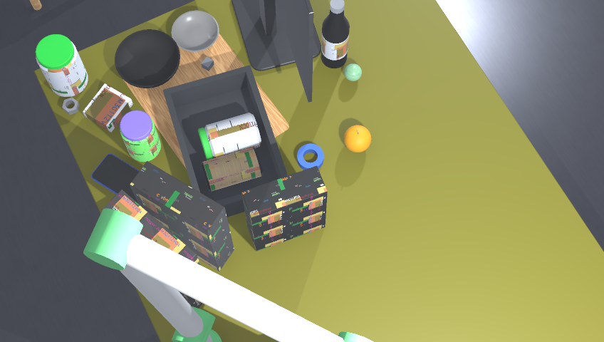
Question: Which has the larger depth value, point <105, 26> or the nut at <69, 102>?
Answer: point <105, 26>

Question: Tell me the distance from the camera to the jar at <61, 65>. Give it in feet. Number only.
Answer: 6.6

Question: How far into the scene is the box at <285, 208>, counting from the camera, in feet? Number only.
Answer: 6.0

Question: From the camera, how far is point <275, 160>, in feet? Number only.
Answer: 6.7

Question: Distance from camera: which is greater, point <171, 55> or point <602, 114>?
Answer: point <602, 114>

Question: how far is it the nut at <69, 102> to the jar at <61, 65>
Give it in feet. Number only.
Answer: 0.4

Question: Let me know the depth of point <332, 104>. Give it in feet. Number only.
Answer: 7.0

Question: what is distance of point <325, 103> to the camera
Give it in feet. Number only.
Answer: 7.0

